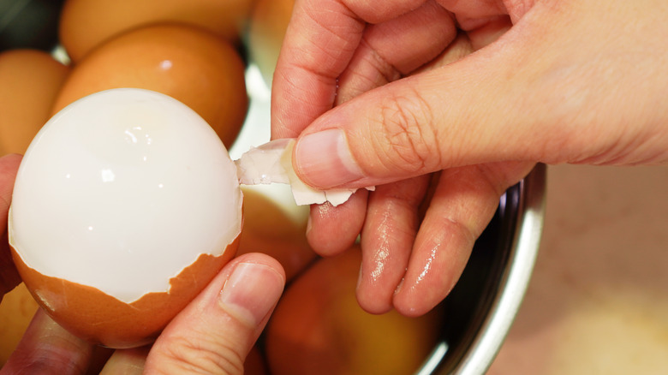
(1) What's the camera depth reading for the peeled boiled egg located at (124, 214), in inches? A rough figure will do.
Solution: 5 inches from the camera.
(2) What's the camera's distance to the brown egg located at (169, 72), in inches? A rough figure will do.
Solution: The depth is 7 inches.
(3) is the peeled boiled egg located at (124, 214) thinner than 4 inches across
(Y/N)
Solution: Y
